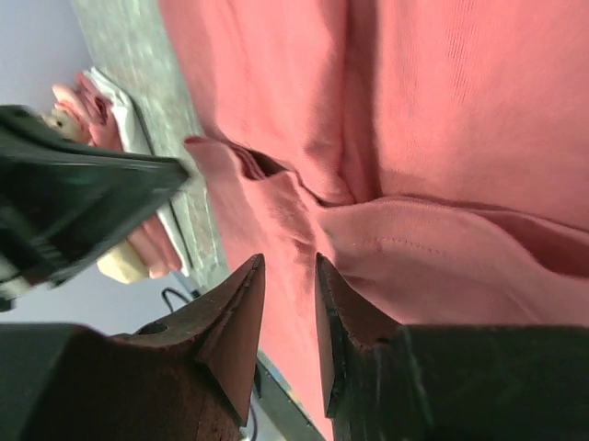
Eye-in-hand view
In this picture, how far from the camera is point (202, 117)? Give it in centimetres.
19.6

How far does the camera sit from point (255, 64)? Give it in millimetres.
142

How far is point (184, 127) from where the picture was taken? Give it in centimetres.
29.4

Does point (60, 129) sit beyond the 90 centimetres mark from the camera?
no

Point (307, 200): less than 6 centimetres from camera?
no

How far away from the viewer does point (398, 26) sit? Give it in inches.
3.5

